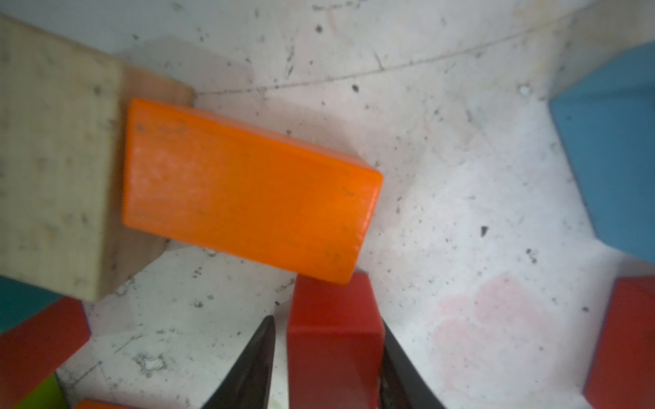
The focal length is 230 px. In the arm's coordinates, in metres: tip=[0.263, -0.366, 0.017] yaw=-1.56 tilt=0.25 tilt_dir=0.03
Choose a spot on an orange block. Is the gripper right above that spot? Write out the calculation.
Orange block: at (247, 191)
Spot straight below the gripper: (323, 329)
Error right in the picture ≈ -0.017 m
Error up in the picture ≈ 0.059 m
Picture right, in the arm's axes = (cos(yaw), sin(yaw)) = (cos(-1.56), sin(-1.56)) = (0.011, -1.000)
Picture up, in the arm's axes = (-sin(yaw), cos(yaw)) = (1.000, 0.011)
Move = error right × picture right + error up × picture up = -0.017 × (0.011, -1.000) + 0.059 × (1.000, 0.011) = (0.059, 0.018) m
Goal = tip + move = (0.263, -0.366) + (0.059, 0.018) = (0.322, -0.348) m
Length of the move = √(0.059² + 0.018²) = 0.062 m
Lined up (within 0.02 m)? 0.062 ≥ 0.02, so no
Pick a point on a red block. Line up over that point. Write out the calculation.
Red block: at (333, 339)
Spot straight below the gripper: (323, 329)
Error right in the picture ≈ 0.002 m
Error up in the picture ≈ 0.019 m (measured parallel to the ground, though from here the point appears below the landing spot)
Picture right, in the arm's axes = (cos(yaw), sin(yaw)) = (cos(-1.56), sin(-1.56)) = (0.011, -1.000)
Picture up, in the arm's axes = (-sin(yaw), cos(yaw)) = (1.000, 0.011)
Move = error right × picture right + error up × picture up = 0.002 × (0.011, -1.000) + 0.019 × (1.000, 0.011) = (0.019, -0.002) m
Goal = tip + move = (0.263, -0.366) + (0.019, -0.002) = (0.282, -0.368) m
Length of the move = √(0.019² + (-0.002)²) = 0.019 m
Already lined up (within 0.02 m)? 0.019 < 0.02, so yes
